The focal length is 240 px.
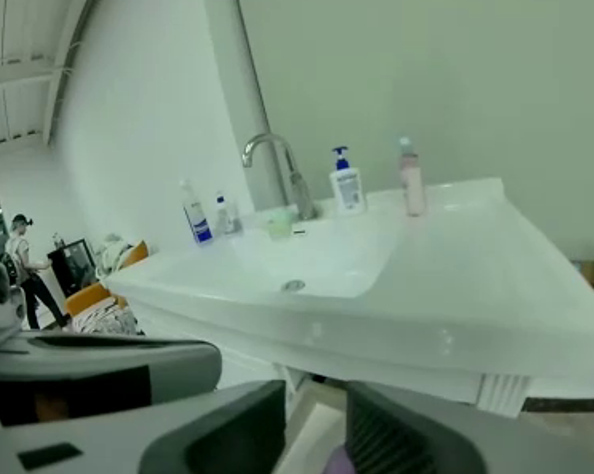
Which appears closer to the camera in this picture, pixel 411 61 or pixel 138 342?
pixel 138 342

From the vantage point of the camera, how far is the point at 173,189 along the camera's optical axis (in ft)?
3.725

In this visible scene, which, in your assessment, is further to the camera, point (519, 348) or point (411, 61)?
point (411, 61)

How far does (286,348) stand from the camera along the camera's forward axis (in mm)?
309

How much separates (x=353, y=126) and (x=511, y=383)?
0.799 meters

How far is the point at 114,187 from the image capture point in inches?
62.26

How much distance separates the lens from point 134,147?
1.232 metres

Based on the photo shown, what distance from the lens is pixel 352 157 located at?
0.806m

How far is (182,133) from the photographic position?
96.7 centimetres

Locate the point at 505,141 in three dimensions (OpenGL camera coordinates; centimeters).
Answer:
(58.7, 29.2, -53.0)

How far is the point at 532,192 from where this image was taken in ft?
1.717

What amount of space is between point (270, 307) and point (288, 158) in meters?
0.500

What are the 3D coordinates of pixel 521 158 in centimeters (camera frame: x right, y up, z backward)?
(63.6, 24.4, -51.8)

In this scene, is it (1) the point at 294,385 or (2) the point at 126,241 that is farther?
(2) the point at 126,241

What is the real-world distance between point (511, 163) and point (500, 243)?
531 millimetres

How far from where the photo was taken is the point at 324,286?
55.6 cm

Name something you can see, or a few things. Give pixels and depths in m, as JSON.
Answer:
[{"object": "open drawer", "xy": [294, 463], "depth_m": 0.291}]

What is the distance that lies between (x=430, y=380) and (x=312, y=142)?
835 millimetres
